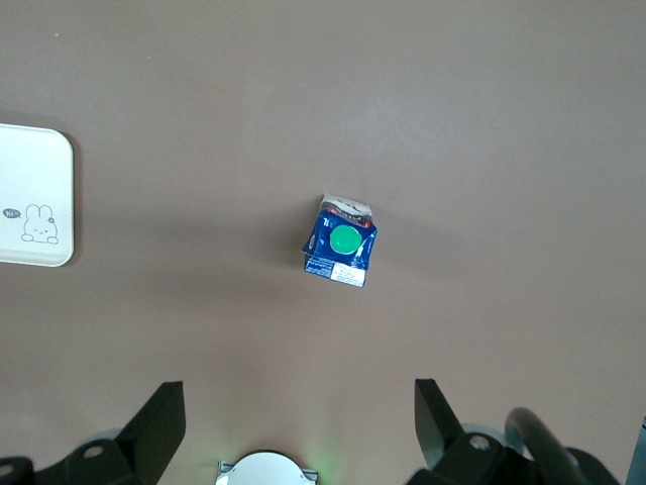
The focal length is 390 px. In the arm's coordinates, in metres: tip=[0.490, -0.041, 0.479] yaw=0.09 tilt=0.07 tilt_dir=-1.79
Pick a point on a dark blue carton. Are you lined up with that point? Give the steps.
Dark blue carton: pixel (337, 250)
Going straight down, the gripper lands at: (318, 251)
Gap right in the picture ≈ 0.021 m
Gap up in the picture ≈ 0.002 m
Picture right, in the arm's axes = (cos(yaw), sin(yaw)) = (cos(0.09), sin(0.09)) = (0.996, 0.090)
Picture up, in the arm's axes = (-sin(yaw), cos(yaw)) = (-0.090, 0.996)
Move = gap right × picture right + gap up × picture up = 0.021 × (0.996, 0.090) + 0.002 × (-0.090, 0.996) = (0.021, 0.004) m
Target = tip + move = (0.490, -0.041) + (0.021, 0.004) = (0.511, -0.037) m
Distance to move = √(0.021² + 0.004²) = 0.021 m
Lined up (within 0.02 m)? 0.021 ≥ 0.02, so no
